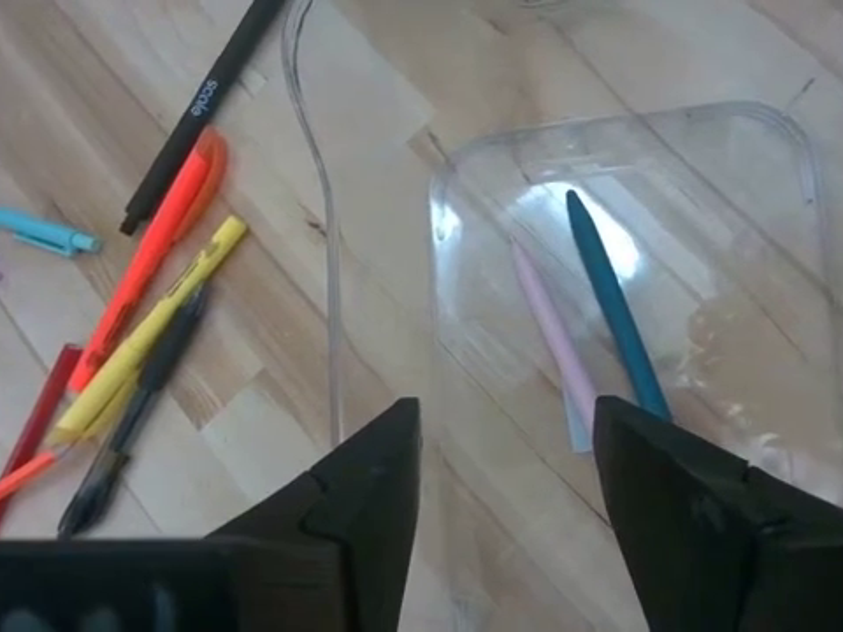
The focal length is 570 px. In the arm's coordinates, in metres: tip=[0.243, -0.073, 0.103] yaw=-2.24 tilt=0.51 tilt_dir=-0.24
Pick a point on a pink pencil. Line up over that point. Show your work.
Pink pencil: pixel (554, 336)
Where the gripper would land: (548, 396)
Error right in the image ≈ 0.003 m
Error up in the image ≈ 0.024 m
Image right, in the arm's axes = (cos(yaw), sin(yaw)) = (cos(-2.24), sin(-2.24)) = (-0.620, -0.784)
Image up, in the arm's axes = (-sin(yaw), cos(yaw)) = (0.784, -0.620)
Move = error right × image right + error up × image up = 0.003 × (-0.620, -0.784) + 0.024 × (0.784, -0.620) = (0.017, -0.017) m
Goal = tip + move = (0.243, -0.073) + (0.017, -0.017) = (0.260, -0.090) m
Distance to move = √(0.017² + (-0.017)²) = 0.024 m
Lined up already (within 0.02 m)? 0.024 ≥ 0.02, so no
